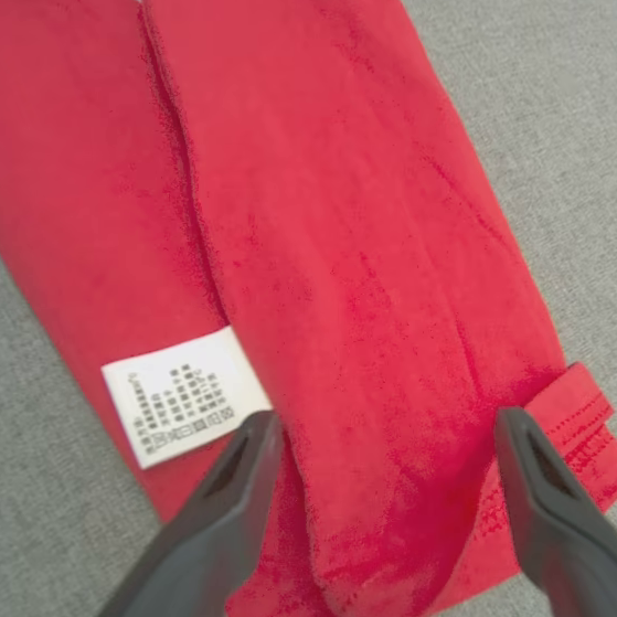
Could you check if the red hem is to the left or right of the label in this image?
Right

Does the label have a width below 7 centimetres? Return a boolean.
True

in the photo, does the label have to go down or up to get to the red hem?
Down

